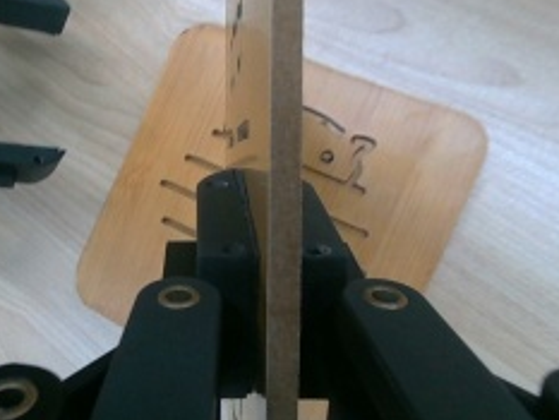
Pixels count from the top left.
Q1. Tell me whether pixel (94, 66) is closer to the camera than pixel (485, 85).
A1. no

Q2. Pixel (387, 339) to pixel (94, 66), how far? Give it in meters.
A2. 0.228 metres

Q3. From pixel (219, 205), how far is pixel (485, 85)? Give it in meters.
A3. 0.155 metres

Q4. How far is it from pixel (298, 219) over to pixel (452, 51)? Give it in meters.
A4. 0.175 metres

Q5. Let me know the depth of pixel (459, 20). Give it in meters.
A5. 0.218 metres

Q6. Report the depth value at pixel (387, 339). Give it in meters.
A6. 0.067 metres

Q7. Compute the depth of pixel (298, 219) in camera coordinates. Give it in meters.
A7. 0.070 metres

Q8. What's the front-to-back distance from pixel (219, 205) to pixel (452, 51), relative to the camera? Give it in meters.
A8. 0.118 metres

